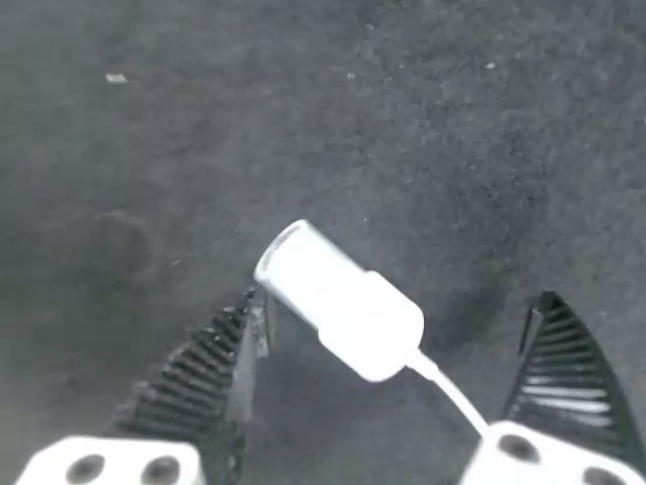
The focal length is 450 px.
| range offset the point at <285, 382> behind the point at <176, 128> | 4 centimetres |
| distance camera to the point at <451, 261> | 14 centimetres |
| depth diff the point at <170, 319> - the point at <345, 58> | 3 centimetres |
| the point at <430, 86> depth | 12 centimetres |
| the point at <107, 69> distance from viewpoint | 11 centimetres |
